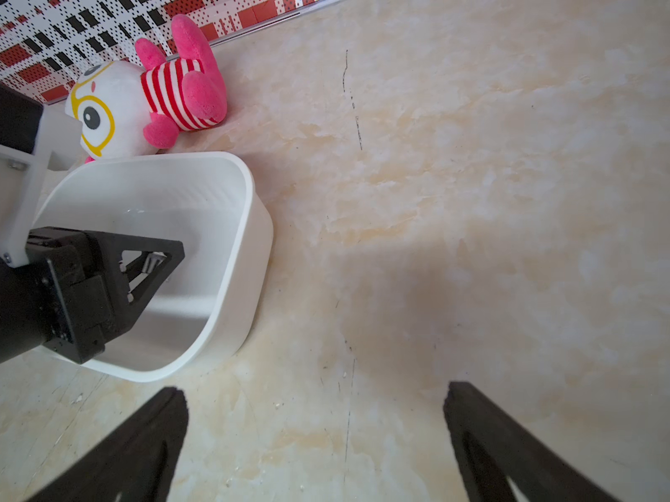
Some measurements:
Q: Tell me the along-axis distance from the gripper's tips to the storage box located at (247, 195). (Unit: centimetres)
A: 13.7 centimetres.
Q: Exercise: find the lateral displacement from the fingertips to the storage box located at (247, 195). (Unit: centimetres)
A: Left 4.8 centimetres.
